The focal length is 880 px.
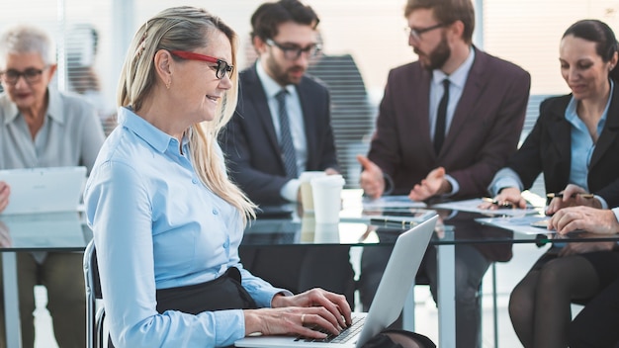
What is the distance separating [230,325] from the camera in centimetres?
170

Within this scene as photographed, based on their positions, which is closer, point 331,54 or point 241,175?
point 241,175

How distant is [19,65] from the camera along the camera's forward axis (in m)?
3.22

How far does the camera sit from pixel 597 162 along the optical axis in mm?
2910

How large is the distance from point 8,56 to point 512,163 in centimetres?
186

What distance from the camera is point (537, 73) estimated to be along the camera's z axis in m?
5.27

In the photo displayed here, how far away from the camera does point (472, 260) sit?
2.87 m

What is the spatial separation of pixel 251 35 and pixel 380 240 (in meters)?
1.53

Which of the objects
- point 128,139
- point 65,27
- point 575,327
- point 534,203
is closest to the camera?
point 128,139

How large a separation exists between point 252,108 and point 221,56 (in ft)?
4.93

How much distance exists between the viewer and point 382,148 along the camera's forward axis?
11.5ft

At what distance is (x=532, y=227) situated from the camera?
2.42 m

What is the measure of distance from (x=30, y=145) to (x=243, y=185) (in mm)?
811

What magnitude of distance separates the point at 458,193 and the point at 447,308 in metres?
0.80

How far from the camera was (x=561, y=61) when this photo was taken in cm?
297

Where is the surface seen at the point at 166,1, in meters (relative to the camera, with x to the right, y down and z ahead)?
(-0.86, -1.04, 5.30)

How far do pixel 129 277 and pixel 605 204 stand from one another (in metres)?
1.67

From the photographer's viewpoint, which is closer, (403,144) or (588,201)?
(588,201)

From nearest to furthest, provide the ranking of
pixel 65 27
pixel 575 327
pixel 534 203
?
pixel 575 327
pixel 534 203
pixel 65 27

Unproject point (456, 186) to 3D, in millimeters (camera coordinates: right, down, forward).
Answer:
(517, 44, 3107)

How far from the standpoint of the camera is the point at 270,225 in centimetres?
257

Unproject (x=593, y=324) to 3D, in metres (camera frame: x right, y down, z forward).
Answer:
(0.80, 0.43, 2.50)

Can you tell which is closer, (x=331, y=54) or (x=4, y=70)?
(x=4, y=70)
